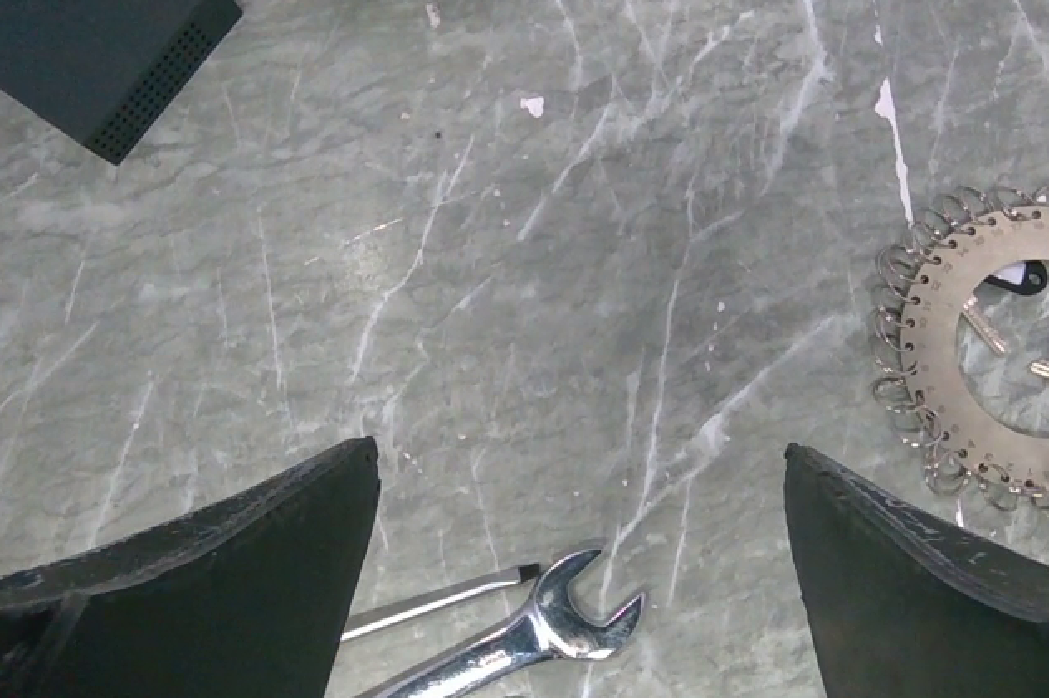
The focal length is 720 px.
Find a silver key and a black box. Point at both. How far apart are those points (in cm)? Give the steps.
Silver key: pixel (973, 314), depth ≈ 34.7 cm
Black box: pixel (93, 40), depth ≈ 32.7 cm
Difference across the image ≈ 43.4 cm
Depth difference = 34.7 - 32.7 = 2.0 cm
Total distance = √(difference across the image² + depth difference²) = √(43.4² + 2.0²) = 43.4 cm
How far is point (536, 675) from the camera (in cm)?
32.1
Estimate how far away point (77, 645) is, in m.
0.065
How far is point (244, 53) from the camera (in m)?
0.355
